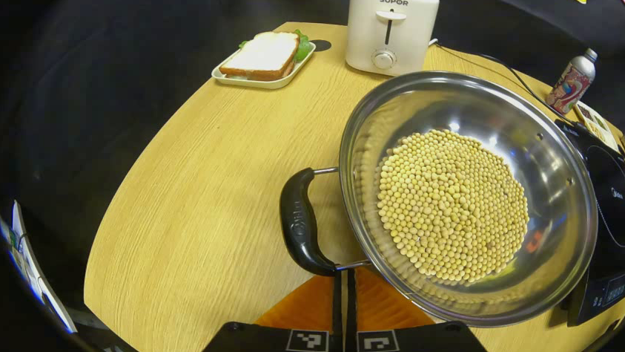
Input: nearer the camera? the white toaster at (391, 25) or the shiny steel pot at (549, 172)
Output: That would be the shiny steel pot.
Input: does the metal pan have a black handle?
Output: Yes, there's a black handle on its left side.
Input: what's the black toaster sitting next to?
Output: toaster is white, by the sandwich
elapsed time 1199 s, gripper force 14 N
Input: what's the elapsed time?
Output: 1199 s
Input: Work out how far the spot at (439, 42) is from the camera's viewpoint.
Output: The camera is 0.40 metres from the spot at (439, 42).
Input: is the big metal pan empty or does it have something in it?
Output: It's holding a pile of small round yellowish beans.
Input: Is the round wooden counter at (197, 209) more in the foreground than the sandwich at (264, 57)? (yes/no)
Output: yes
